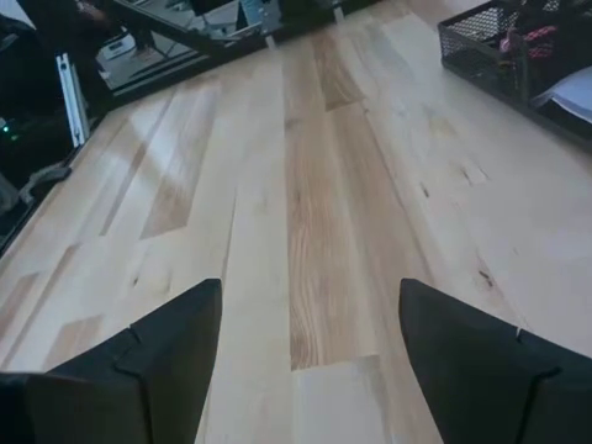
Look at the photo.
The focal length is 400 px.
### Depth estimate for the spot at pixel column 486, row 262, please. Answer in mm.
207 millimetres

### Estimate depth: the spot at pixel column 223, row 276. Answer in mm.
264 millimetres

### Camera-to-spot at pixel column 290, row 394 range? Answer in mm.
188 millimetres

